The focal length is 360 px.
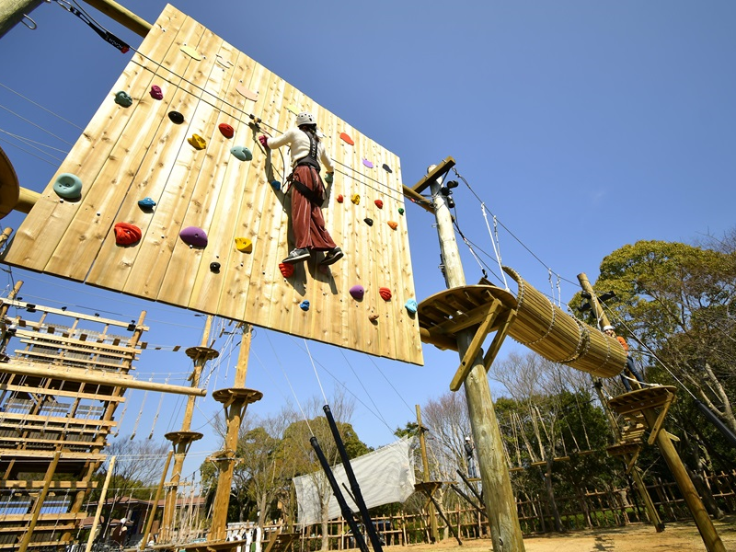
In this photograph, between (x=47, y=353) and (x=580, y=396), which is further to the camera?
(x=580, y=396)

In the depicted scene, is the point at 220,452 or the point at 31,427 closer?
the point at 220,452

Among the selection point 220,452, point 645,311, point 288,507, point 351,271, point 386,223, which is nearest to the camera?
point 351,271

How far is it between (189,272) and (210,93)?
1919 mm

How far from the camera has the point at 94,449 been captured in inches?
459

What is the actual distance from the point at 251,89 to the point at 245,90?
108mm

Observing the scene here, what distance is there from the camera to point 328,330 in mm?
3207

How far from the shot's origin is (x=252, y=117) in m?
3.67

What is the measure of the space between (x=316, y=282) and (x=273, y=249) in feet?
1.59

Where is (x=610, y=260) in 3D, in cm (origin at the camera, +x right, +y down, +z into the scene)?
(1244, -79, 1814)

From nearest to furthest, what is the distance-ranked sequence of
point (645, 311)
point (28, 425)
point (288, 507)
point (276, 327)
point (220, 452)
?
point (276, 327) < point (220, 452) < point (28, 425) < point (645, 311) < point (288, 507)

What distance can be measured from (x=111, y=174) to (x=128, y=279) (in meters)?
0.79

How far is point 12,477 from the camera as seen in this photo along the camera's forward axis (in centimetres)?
1096

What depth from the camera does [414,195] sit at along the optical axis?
5408 mm

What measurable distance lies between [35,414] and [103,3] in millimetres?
12816

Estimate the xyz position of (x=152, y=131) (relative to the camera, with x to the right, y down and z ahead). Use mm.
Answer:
(-1691, -1141, 2907)

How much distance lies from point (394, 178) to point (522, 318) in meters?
2.64

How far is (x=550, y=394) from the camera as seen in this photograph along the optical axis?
18.5 m

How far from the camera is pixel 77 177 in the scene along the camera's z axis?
2363mm

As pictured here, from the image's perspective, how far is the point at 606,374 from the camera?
5910mm

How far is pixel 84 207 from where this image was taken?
7.69 ft

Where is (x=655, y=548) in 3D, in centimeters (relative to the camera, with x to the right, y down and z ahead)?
(602, 570, 738)

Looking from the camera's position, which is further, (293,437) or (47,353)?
(293,437)
